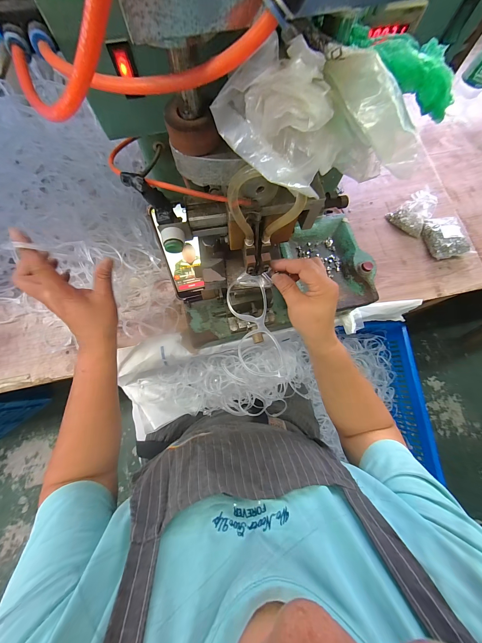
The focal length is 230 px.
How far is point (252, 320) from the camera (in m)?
0.287
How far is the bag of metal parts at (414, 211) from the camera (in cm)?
51.4
